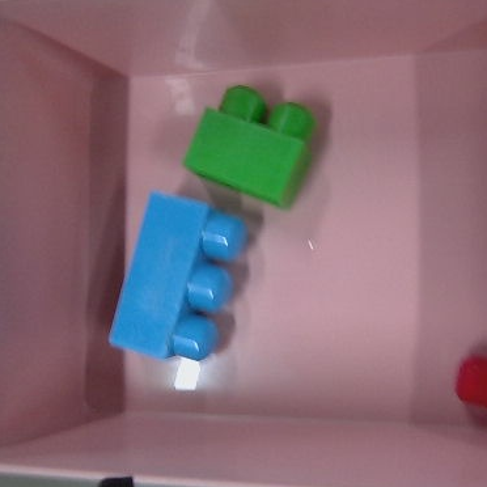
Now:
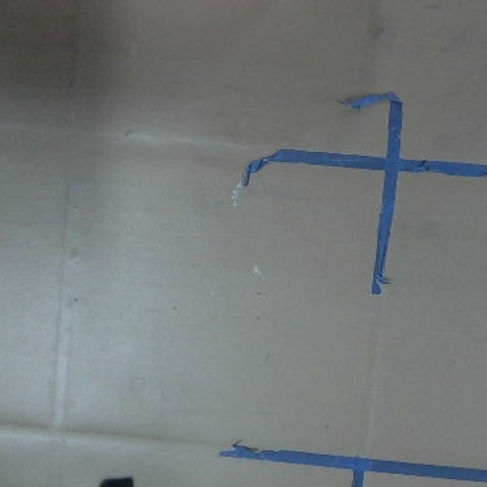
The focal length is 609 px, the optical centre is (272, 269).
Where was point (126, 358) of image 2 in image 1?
out of view
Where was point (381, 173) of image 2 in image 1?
out of view
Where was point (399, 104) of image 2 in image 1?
out of view
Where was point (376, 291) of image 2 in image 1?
out of view
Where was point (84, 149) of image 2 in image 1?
out of view
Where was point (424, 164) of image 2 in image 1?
out of view
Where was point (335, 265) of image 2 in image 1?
out of view
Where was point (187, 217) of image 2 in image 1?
out of view
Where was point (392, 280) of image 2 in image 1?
out of view
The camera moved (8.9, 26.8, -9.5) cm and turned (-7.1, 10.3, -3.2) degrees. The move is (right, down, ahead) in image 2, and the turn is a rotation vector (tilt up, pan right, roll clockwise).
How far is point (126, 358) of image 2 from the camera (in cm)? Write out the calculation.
Match in image 1: out of view, so can't triangulate
Estimated depth ≈ 49.2 cm
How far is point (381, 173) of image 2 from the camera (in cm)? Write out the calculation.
Match in image 1: out of view, so can't triangulate
Estimated depth ≈ 47.4 cm
